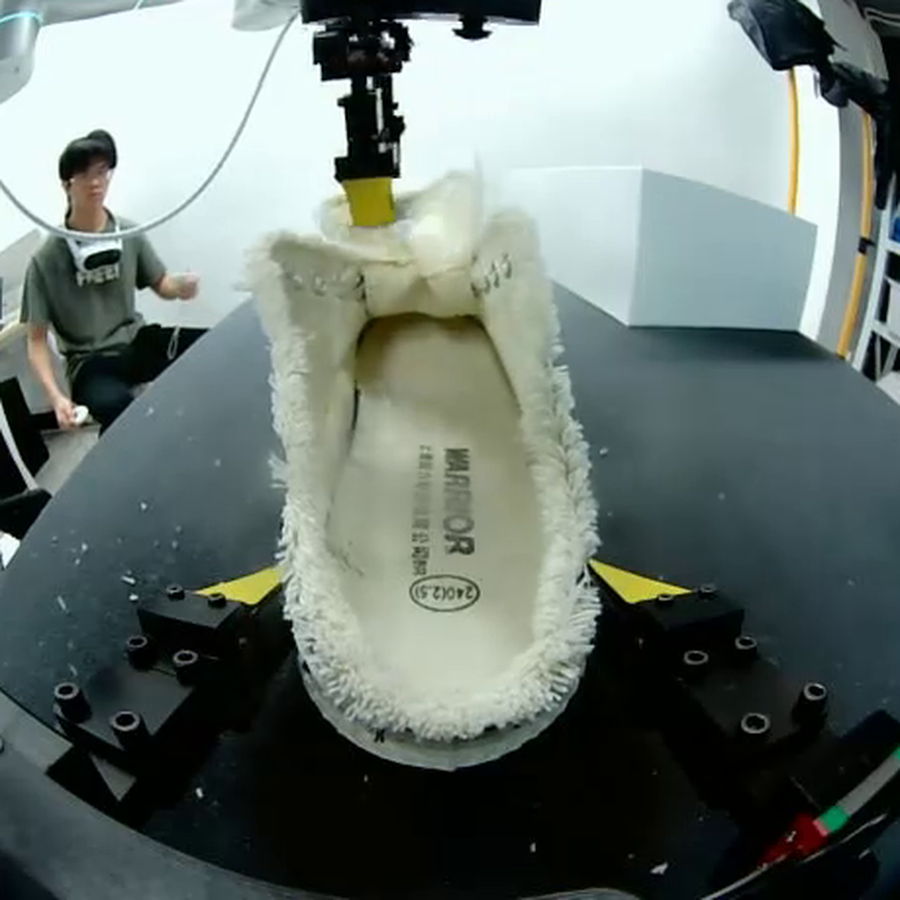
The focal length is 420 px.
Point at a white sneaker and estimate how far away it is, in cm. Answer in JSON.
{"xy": [440, 508], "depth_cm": 12.5}
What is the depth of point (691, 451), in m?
0.18
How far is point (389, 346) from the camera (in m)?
0.18
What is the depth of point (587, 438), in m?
0.20
